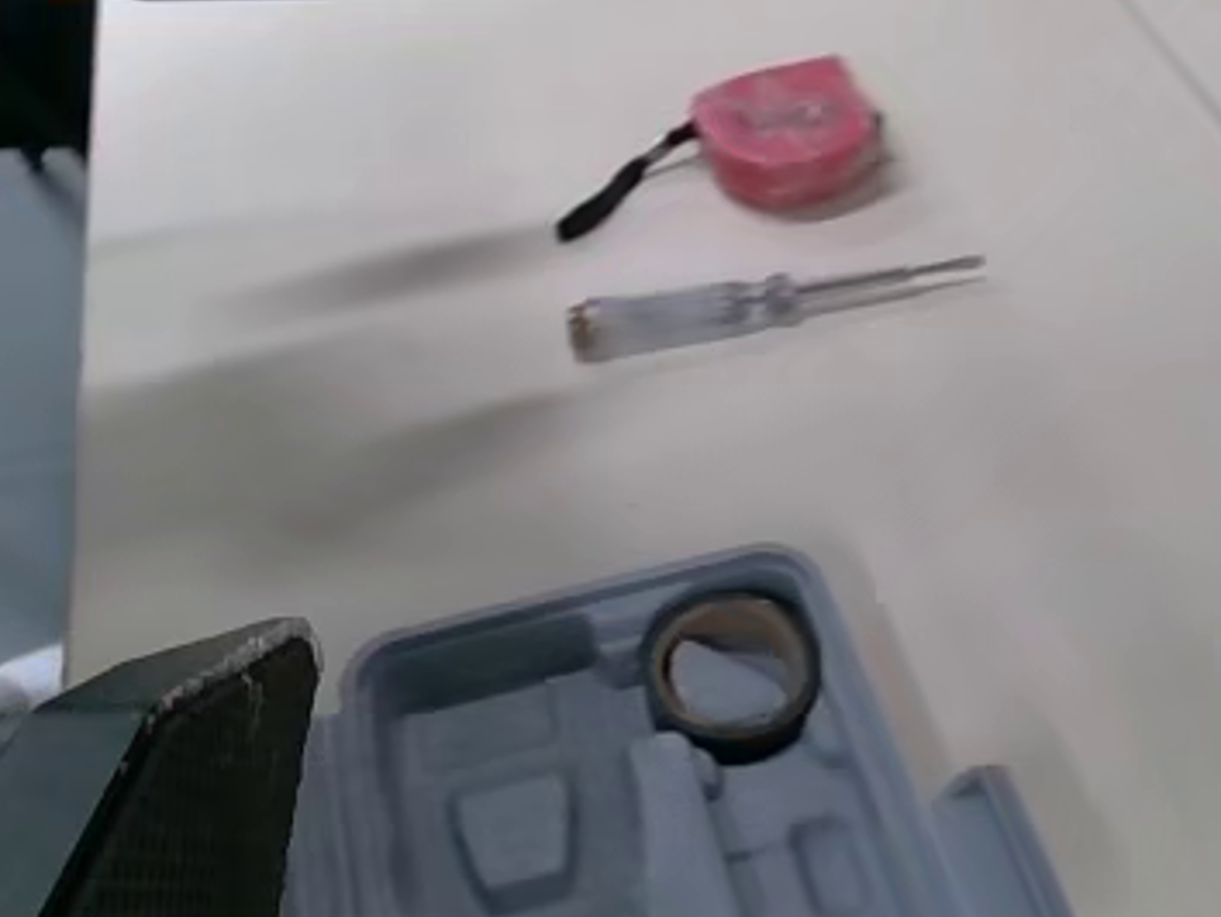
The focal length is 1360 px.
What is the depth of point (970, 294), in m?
0.424
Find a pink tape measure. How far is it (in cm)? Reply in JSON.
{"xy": [788, 136], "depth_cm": 45.2}
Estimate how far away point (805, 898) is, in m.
0.296
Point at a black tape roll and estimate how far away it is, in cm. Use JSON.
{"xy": [743, 618], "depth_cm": 33.9}
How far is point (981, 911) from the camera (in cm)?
27.5
